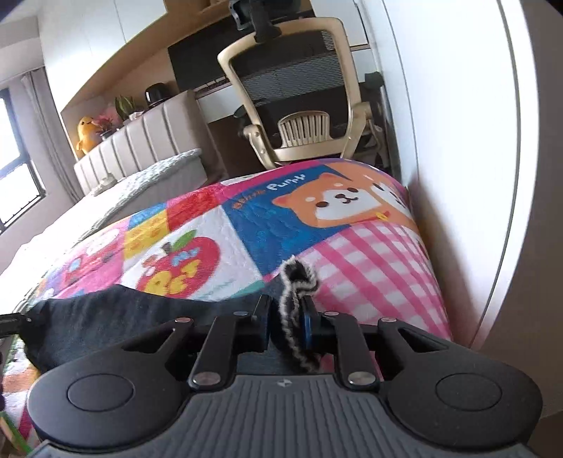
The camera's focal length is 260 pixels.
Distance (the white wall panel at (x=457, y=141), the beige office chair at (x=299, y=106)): 80.8cm
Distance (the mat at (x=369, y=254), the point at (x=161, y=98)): 207.1cm
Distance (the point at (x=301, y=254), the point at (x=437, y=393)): 21.2cm
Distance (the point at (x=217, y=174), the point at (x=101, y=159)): 99.1cm
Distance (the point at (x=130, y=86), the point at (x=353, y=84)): 193.1cm
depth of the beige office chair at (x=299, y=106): 89.2cm
